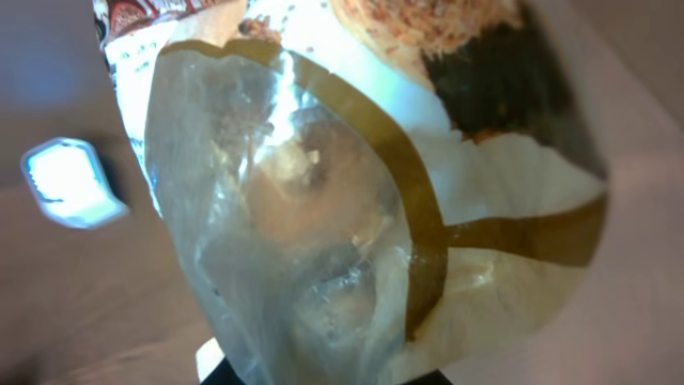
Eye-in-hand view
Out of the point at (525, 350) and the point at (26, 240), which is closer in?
The point at (525, 350).
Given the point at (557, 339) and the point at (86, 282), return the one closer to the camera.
The point at (557, 339).
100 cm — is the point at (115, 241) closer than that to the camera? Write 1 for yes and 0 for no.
1
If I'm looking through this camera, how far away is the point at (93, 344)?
52 cm.
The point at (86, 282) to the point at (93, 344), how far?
10 cm.
